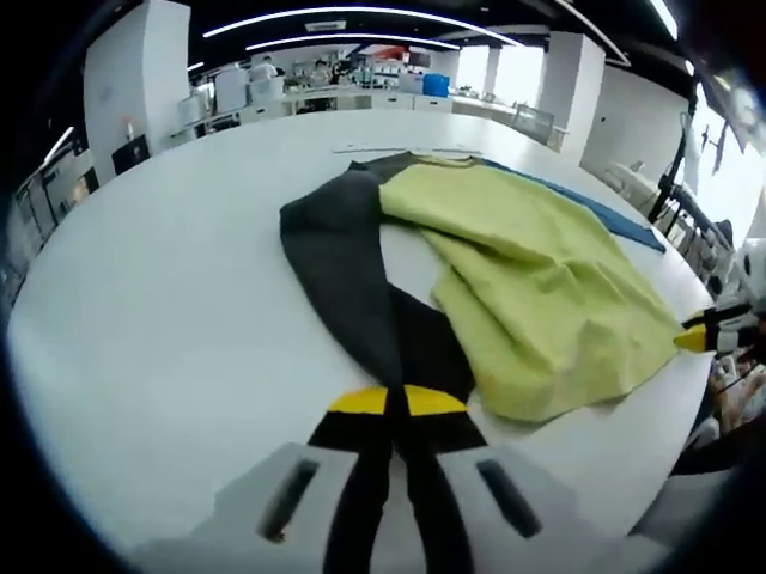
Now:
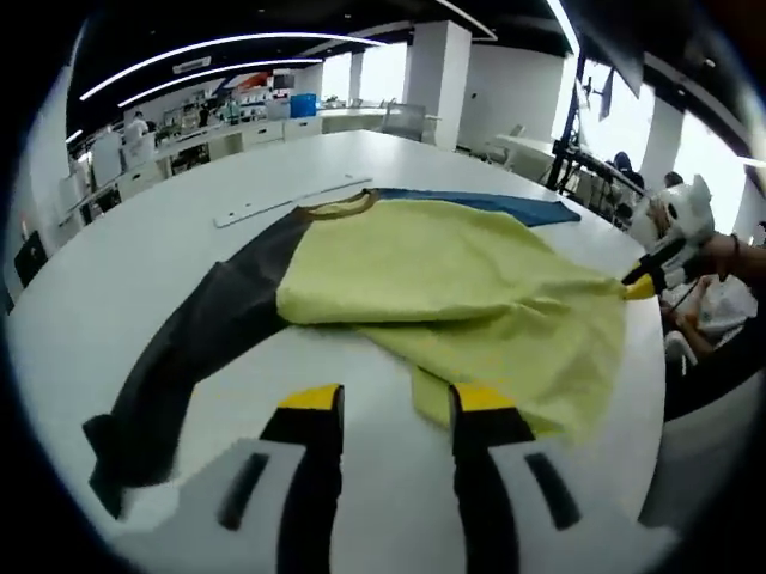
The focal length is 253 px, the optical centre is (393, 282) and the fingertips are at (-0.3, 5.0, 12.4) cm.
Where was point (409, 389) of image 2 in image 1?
[434, 277]
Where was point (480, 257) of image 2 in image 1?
[548, 225]
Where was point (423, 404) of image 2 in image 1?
[437, 292]
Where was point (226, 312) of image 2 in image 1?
[341, 192]
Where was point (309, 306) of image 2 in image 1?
[393, 204]
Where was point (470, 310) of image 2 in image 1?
[518, 249]
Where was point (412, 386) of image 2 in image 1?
[437, 276]
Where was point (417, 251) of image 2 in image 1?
[496, 204]
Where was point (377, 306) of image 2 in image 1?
[444, 219]
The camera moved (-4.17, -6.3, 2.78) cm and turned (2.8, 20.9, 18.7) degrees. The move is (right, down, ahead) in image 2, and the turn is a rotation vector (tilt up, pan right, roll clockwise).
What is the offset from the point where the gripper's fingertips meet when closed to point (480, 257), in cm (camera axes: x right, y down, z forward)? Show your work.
Match in image 1: (548, 225)
Lens distortion: too large to triangulate
Depth by eye ≈ 27.1 cm
Right of the camera ≈ 9.8 cm
Down from the camera ≈ -2.8 cm
From the fingertips = (right, down, depth) − fingertips = (9.8, -2.8, 27.1) − (-0.3, 5.0, 12.4) = (10.1, -7.8, 14.7) cm
Is that point where the fingertips would close? no
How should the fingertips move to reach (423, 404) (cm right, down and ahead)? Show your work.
Match in image 1: (437, 292)
Lens distortion: too large to triangulate
Depth by eye ≈ 14.2 cm
Right of the camera ≈ 1.8 cm
Down from the camera ≈ 7.5 cm
From the fingertips = (right, down, depth) − fingertips = (1.8, 7.5, 14.2) − (-0.3, 5.0, 12.4) = (2.1, 2.5, 1.8) cm
Is that point where the fingertips would close? no
